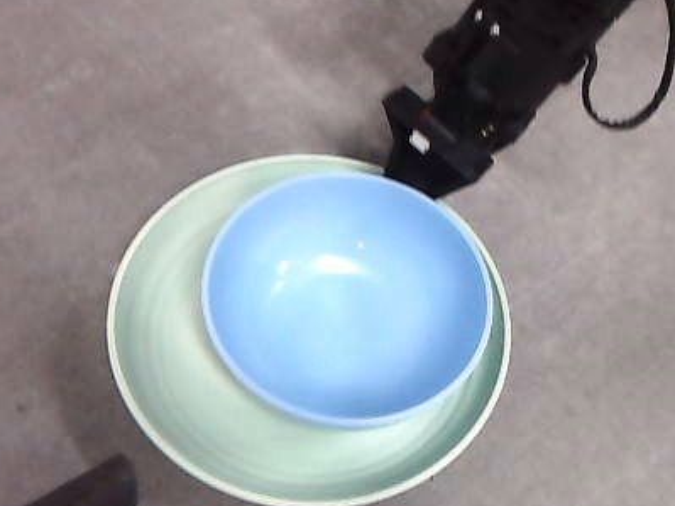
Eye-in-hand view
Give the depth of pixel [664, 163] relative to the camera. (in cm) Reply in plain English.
Depth: 49.6 cm.

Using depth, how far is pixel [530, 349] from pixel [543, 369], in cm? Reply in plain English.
About 1.4 cm, straight-line.

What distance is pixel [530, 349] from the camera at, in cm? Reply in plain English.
The depth is 41.6 cm.

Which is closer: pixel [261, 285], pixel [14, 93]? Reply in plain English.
Pixel [261, 285] is closest.

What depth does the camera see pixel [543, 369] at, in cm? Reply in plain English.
About 40.9 cm from the camera.

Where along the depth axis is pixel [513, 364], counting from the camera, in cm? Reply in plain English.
About 41.0 cm from the camera.

